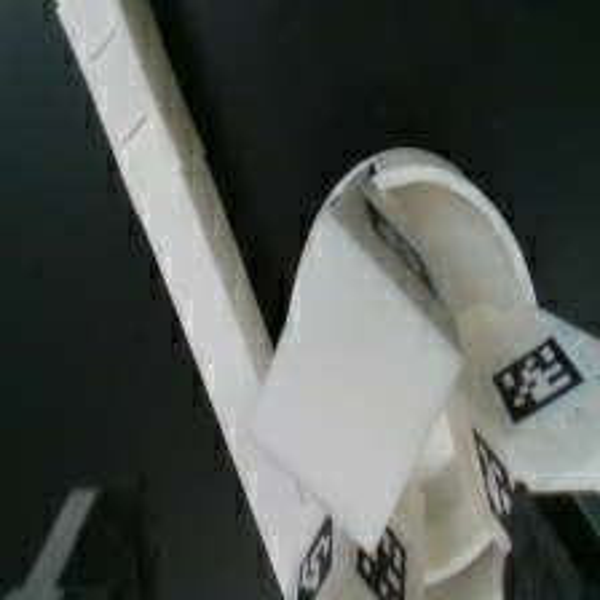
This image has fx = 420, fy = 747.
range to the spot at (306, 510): 17.6 cm.
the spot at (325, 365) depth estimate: 9.0 cm.
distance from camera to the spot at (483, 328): 16.3 cm.
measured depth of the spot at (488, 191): 18.3 cm.
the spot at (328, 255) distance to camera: 8.6 cm.
